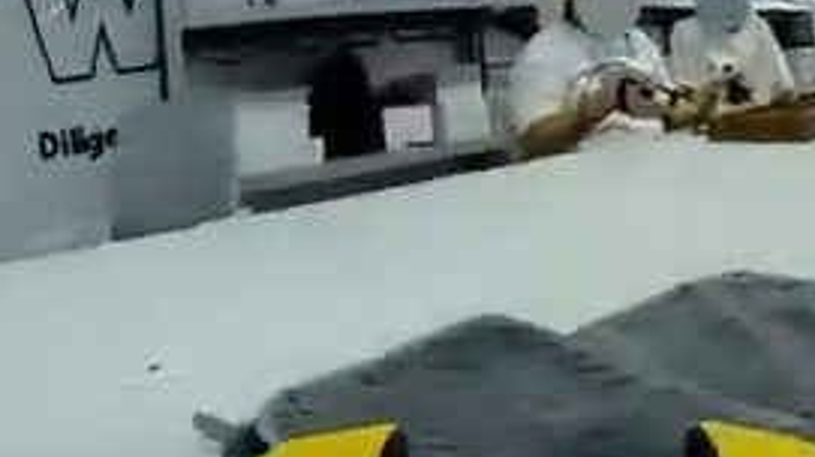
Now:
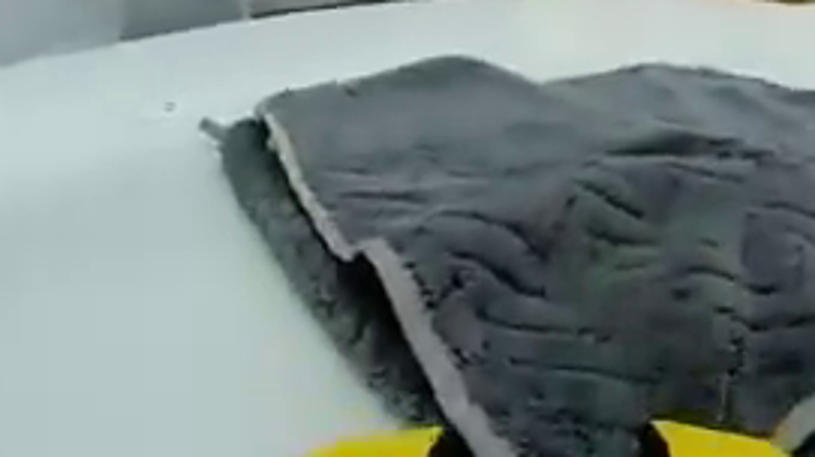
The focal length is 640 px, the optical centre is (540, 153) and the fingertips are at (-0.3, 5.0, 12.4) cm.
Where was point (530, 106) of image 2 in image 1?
[590, 393]
